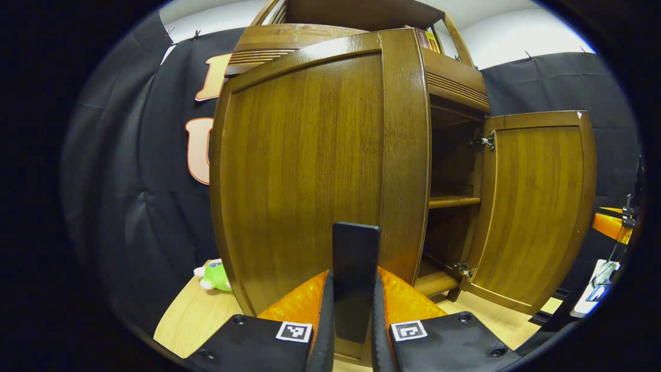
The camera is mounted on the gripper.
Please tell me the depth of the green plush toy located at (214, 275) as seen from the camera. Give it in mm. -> About 477 millimeters
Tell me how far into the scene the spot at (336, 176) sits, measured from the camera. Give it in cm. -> About 16.2 centimeters
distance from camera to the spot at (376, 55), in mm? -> About 134 millimeters
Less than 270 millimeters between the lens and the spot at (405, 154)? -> Yes
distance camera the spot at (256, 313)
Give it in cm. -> About 25.8 centimeters
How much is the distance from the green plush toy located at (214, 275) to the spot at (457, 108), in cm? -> About 82.1 centimeters
